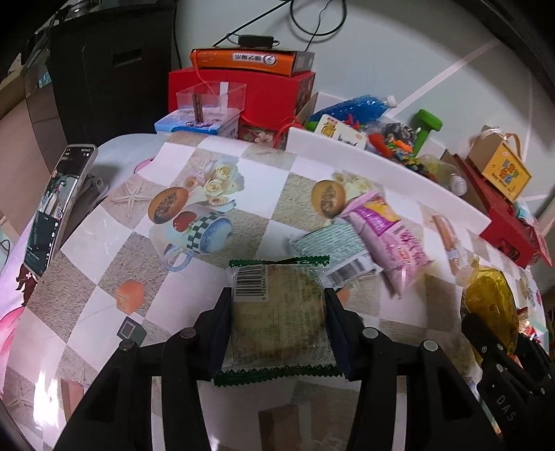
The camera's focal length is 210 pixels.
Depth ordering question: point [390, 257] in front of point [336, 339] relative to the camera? no
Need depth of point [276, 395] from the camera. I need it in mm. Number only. 119
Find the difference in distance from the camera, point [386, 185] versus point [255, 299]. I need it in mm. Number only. 173
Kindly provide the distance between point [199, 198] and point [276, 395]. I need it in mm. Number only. 195
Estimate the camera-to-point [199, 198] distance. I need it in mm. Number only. 213
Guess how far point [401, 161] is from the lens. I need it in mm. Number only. 380
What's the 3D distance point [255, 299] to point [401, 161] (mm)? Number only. 438
